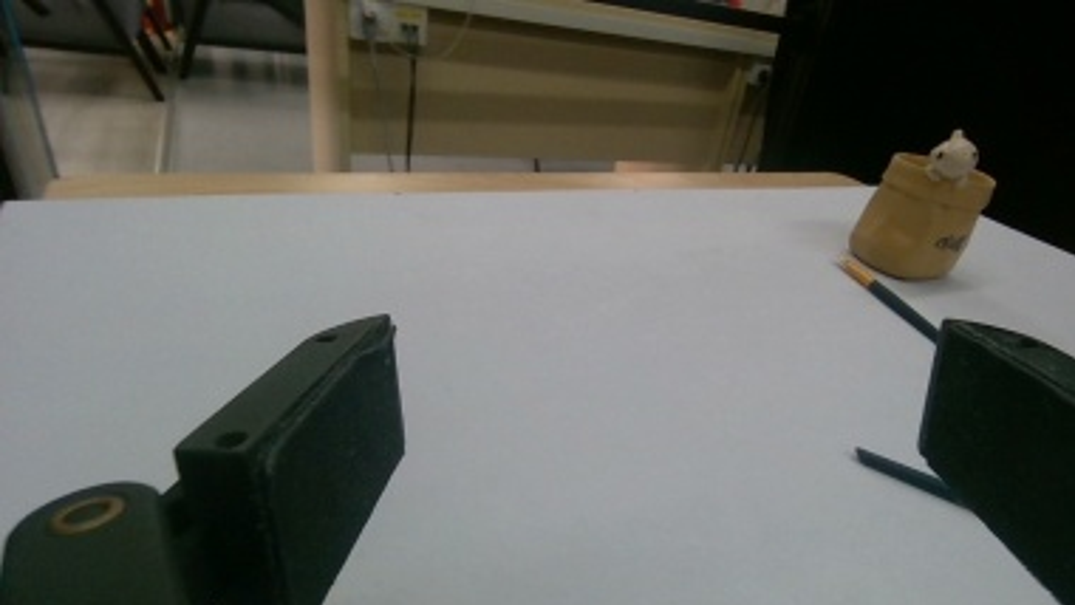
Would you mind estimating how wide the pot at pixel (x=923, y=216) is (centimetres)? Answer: Roughly 7.3 cm
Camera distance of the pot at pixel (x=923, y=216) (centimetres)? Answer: Roughly 42.7 cm
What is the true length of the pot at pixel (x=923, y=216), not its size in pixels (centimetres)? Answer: Roughly 10.5 cm
